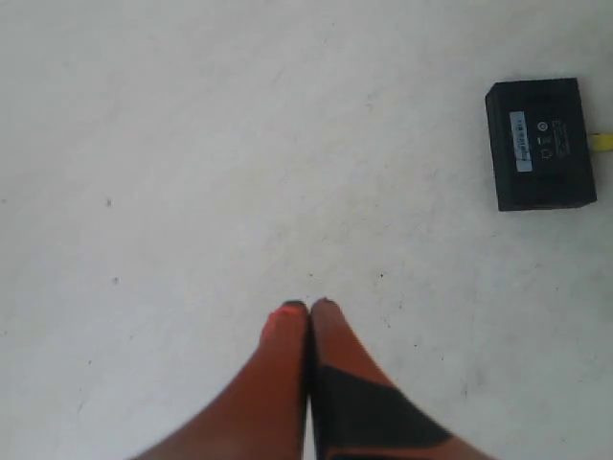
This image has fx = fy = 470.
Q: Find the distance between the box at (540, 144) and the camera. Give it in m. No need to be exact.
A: Looks like 0.30 metres.
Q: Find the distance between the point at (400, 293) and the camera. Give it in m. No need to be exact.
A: Looks like 0.31 metres.
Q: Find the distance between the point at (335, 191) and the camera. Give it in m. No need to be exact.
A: Looks like 0.32 metres.
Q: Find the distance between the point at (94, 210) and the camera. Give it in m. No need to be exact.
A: Looks like 0.33 metres.
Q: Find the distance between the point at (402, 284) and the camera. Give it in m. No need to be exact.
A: Looks like 0.31 metres.
